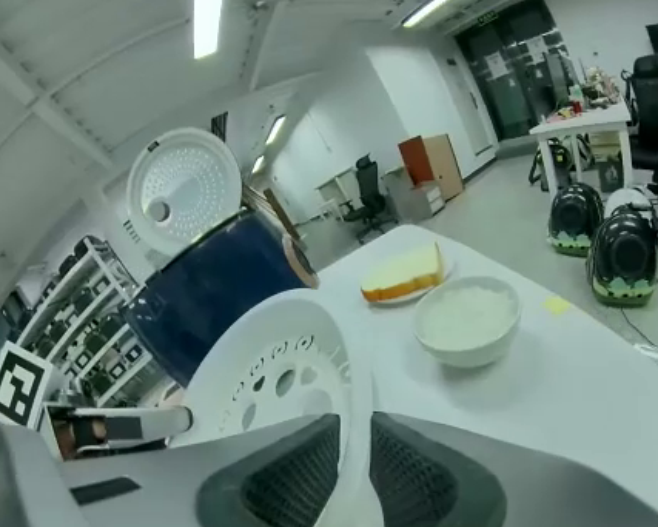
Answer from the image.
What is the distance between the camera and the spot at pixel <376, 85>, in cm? Approximately 276.2 cm.
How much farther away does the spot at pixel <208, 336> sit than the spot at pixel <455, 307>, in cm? Approximately 5.3 cm.
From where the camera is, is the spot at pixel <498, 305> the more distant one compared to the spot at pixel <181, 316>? No.
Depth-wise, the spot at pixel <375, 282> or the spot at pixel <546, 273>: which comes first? The spot at pixel <375, 282>.
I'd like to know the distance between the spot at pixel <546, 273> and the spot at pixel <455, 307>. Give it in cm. Approximately 138.6 cm.
